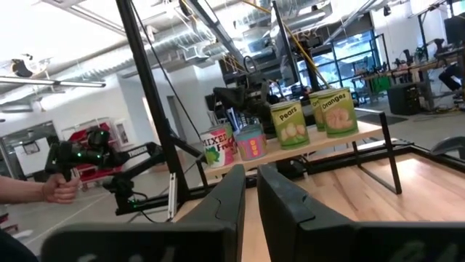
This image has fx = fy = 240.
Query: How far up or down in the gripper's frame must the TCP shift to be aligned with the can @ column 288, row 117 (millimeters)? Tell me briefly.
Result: You'd move 93 mm down.
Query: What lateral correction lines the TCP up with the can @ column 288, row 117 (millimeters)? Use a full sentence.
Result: Measured left/right from the fingertips, the can @ column 288, row 117 sits 113 mm right.
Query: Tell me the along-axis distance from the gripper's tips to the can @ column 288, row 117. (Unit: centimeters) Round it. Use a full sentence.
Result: Measured along the approach axis, the fingertips are short of the can @ column 288, row 117 by 40 cm.
